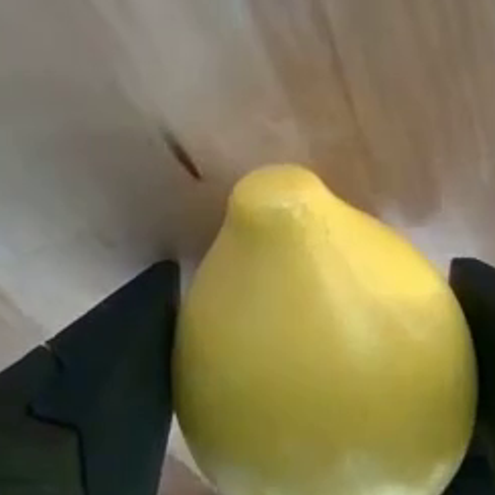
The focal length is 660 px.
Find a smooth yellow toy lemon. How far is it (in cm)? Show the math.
Position in the image: (323, 354)
Endpoints: (183, 302), (469, 432)
Size in the image = √((469 - 183)² + (432 - 302)²) = 314 px
Actual size ≈ 4.3 cm
Depth = focal length · actual size / size in the image = 660 · 4.3 / 314 = 9.0 cm
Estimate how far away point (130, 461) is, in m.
0.07
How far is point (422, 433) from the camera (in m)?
0.08
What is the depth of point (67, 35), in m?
0.08
